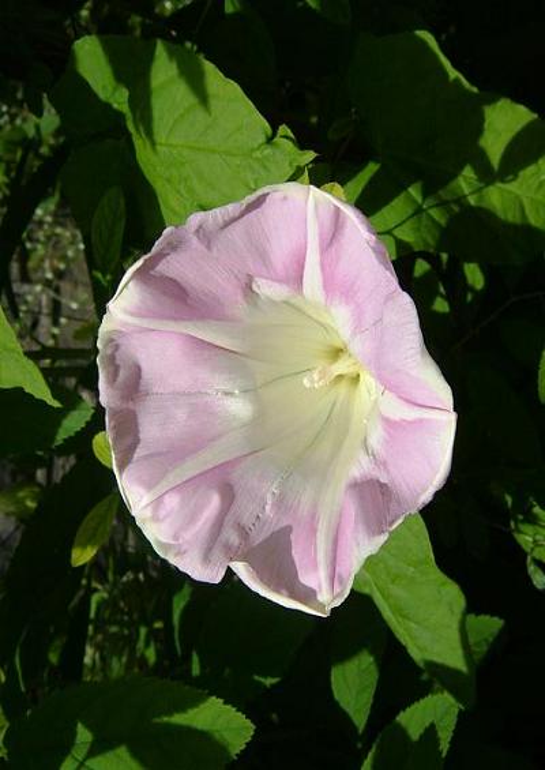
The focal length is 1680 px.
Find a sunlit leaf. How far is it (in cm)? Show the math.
Pixel: (179, 121)
Edge pixels: (75, 53), (277, 181)
Span in the image = √((277 - 75)² + (181 - 53)²) = 239 px
Actual span ≈ 3.7 cm
Depth = focal length · actual span / span in the image = 1680 · 3.7 / 239 = 26.0 cm
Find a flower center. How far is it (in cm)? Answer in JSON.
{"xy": [334, 370], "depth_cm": 26.4}
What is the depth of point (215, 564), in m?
0.25
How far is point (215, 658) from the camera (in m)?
0.30
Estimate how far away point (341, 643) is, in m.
0.30
